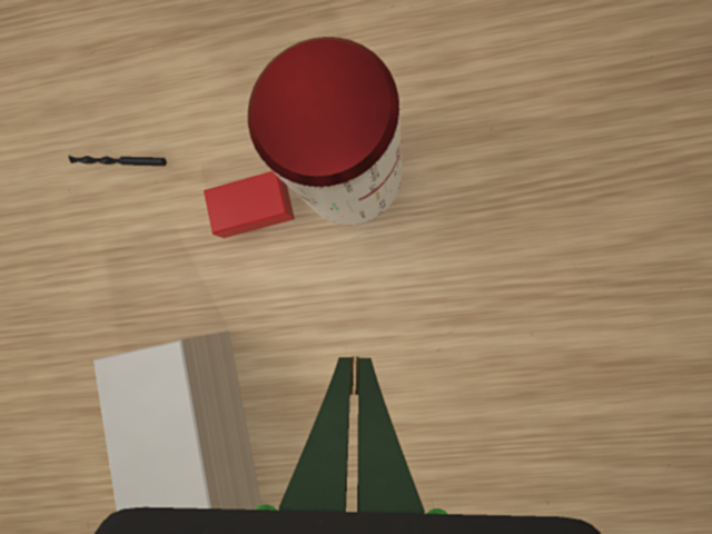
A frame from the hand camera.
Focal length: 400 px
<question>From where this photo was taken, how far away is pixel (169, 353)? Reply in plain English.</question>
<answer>23.5 cm.</answer>
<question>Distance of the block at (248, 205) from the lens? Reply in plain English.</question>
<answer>I'd estimate 28.3 cm.</answer>
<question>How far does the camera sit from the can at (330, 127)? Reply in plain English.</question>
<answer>18.8 cm, roughly.</answer>
